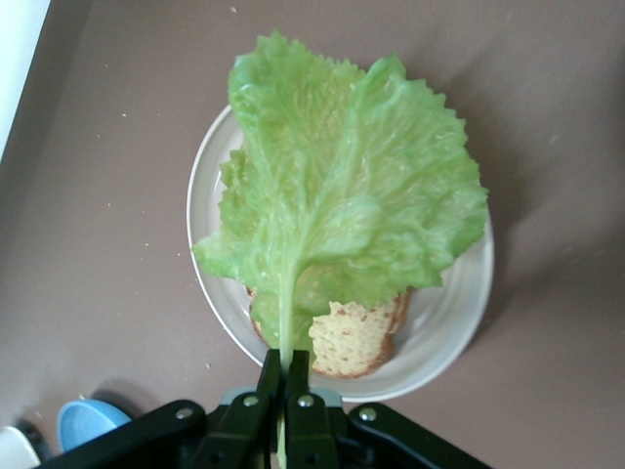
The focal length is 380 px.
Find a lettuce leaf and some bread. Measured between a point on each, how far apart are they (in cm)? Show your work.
Lettuce leaf: at (354, 195), depth ≈ 15.0 cm
Bread: at (353, 337), depth ≈ 21.8 cm
Offset in the image plane ≈ 7.5 cm
Depth offset = 21.8 - 15.0 = 6.8 cm
Total distance = √(offset in the image plane² + depth offset²) = √(7.5² + 6.8²) = 10.1 cm
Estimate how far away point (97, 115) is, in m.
0.34
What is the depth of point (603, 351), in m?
0.18
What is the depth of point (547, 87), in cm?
17.0
